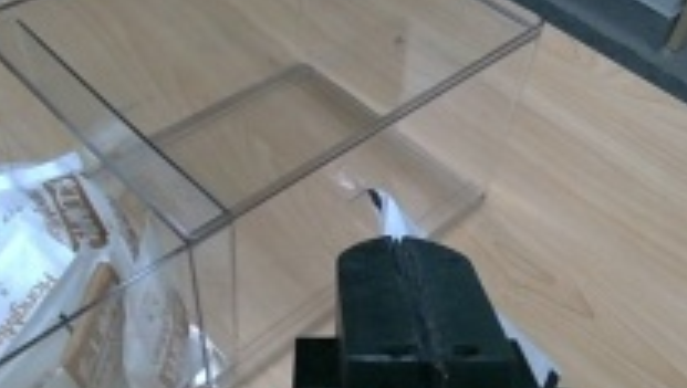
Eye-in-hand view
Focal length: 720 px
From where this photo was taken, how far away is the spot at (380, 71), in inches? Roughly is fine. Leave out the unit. 16
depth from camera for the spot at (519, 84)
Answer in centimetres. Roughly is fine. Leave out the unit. 34
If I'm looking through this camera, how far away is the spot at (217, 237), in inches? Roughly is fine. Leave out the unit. 9
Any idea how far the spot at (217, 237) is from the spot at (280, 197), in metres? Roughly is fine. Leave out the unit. 0.03
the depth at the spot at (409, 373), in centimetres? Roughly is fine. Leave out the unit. 8
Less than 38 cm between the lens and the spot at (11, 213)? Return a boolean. true
